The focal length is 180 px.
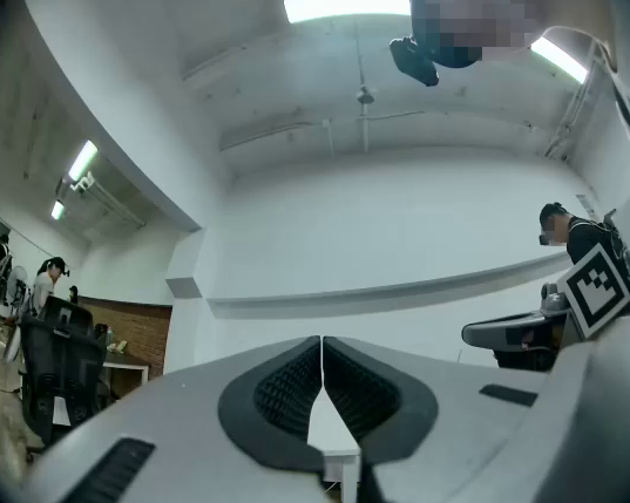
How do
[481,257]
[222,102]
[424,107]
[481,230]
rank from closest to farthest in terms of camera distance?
[481,257]
[481,230]
[424,107]
[222,102]

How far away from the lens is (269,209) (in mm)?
1775

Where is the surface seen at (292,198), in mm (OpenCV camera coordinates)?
(-232, -545, 1776)

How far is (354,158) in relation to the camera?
6.258ft

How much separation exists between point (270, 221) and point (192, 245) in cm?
79.8

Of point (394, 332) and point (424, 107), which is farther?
point (424, 107)

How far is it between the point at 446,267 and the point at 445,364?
54.66 inches

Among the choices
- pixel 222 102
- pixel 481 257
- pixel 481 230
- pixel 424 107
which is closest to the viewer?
pixel 481 257

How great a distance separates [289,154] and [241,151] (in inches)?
23.70

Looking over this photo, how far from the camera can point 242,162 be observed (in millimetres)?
2069

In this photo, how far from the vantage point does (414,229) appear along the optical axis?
4.309ft

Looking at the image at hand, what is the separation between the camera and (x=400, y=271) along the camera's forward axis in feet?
3.885

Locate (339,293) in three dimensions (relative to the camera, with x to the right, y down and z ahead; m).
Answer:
(0.182, 0.316, 1.287)

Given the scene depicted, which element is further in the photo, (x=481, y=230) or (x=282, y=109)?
(x=282, y=109)

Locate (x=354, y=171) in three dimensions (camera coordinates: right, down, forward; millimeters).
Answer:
(428, -867, 1789)

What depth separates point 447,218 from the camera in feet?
4.234

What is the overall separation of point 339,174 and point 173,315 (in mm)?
2227

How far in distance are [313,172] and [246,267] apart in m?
1.263

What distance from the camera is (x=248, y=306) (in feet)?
4.862

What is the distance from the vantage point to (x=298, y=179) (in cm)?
190.8

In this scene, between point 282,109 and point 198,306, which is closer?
point 198,306

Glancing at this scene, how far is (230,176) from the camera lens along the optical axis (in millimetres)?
2135

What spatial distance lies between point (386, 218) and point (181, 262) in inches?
75.39
